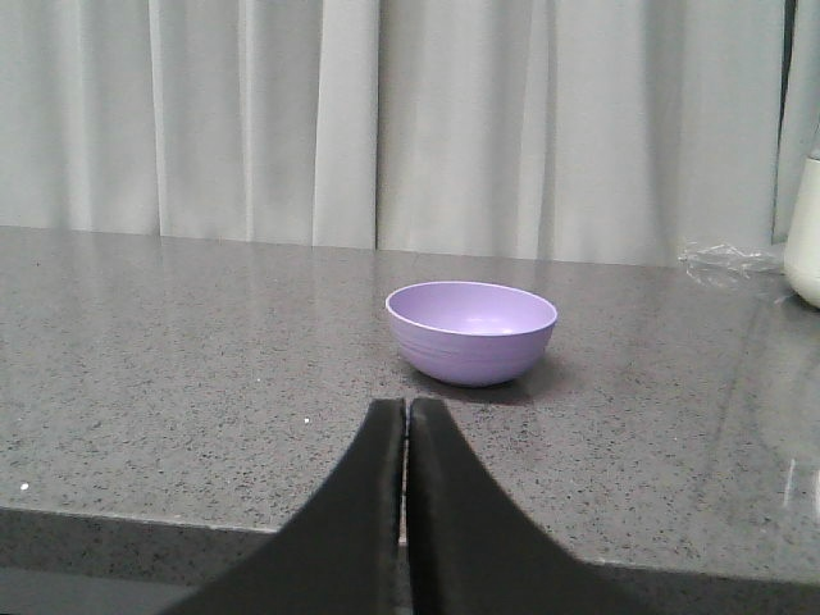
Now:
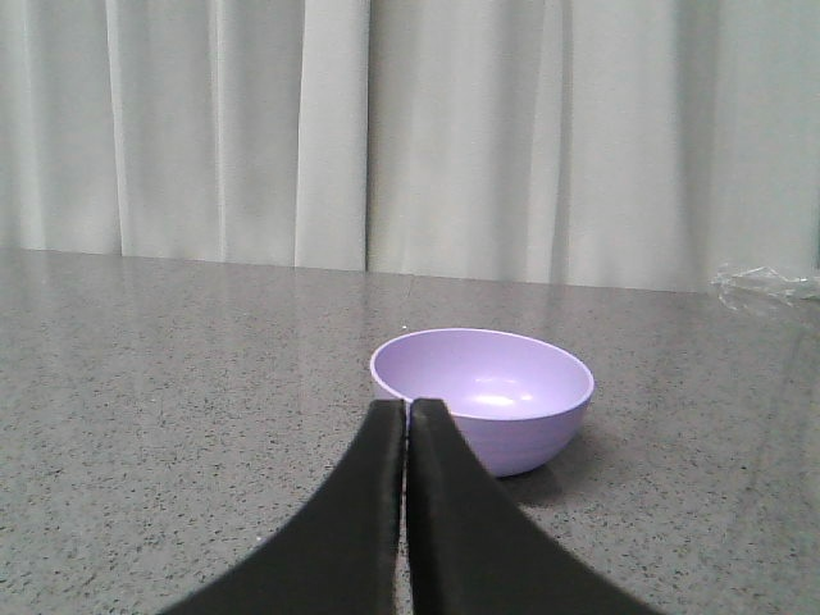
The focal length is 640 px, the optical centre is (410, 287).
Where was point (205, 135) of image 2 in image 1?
[234, 129]
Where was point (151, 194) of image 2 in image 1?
[187, 181]
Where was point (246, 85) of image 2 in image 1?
[271, 85]
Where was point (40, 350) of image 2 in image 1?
[110, 304]
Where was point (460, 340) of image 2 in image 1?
[455, 289]
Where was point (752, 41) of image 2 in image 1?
[713, 46]
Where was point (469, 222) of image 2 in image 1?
[466, 205]
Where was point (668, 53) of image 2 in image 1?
[638, 57]
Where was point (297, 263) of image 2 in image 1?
[315, 242]
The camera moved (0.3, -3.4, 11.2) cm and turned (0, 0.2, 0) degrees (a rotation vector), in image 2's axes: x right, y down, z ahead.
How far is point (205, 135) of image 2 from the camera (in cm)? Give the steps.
In image 1: (234, 129)
Lens distortion: small
Without the rotation = (234, 129) rotated by (0, -0.2, 0) degrees = (232, 129)
Disparity in x = 232 - 205 = 27 px
Pixels from centre = 232 - 410 = -178 px
Depth = (focal length * move right - pixels from centre * move ahead) / disparity = (640 * 0.3 - (-178) * 11.2) / 27 = (192 - (-1993.6)) / 27 = 2185.6 / 27 = 80.9 cm
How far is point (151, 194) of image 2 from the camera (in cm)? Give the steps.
In image 1: (187, 181)
Lens distortion: small
Without the rotation = (187, 181) rotated by (0, -0.2, 0) degrees = (184, 181)
Disparity in x = 184 - 151 = 33 px
Pixels from centre = 184 - 410 = -226 px
Depth = (focal length * move right - pixels from centre * move ahead) / disparity = (640 * 0.3 - (-226) * 11.2) / 33 = (192 - (-2531.2)) / 33 = 2723.2 / 33 = 82.5 cm
